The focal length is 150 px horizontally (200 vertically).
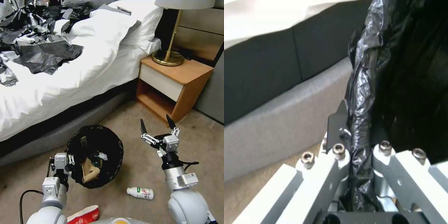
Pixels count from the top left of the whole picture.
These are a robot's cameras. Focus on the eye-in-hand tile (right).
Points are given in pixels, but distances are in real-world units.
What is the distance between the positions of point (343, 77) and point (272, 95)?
21.3 cm

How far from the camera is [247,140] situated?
15.98 inches

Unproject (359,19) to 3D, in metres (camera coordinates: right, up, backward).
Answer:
(0.069, 0.201, -0.443)

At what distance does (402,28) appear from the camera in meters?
0.133

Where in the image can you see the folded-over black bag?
(361, 102)

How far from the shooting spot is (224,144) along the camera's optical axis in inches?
14.91

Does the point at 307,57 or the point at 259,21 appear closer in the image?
the point at 259,21

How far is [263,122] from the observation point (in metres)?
0.397

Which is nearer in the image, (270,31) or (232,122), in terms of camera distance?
(270,31)

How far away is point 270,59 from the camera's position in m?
0.341

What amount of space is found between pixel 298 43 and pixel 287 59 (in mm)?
38

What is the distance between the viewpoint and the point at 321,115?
0.481 m

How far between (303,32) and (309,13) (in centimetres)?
4.1

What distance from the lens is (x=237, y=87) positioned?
32.6cm

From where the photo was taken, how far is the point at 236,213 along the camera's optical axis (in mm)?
416

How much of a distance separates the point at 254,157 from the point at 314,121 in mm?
197

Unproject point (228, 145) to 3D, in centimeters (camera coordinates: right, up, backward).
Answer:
(-28.1, -6.6, -38.8)

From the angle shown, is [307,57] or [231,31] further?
[307,57]
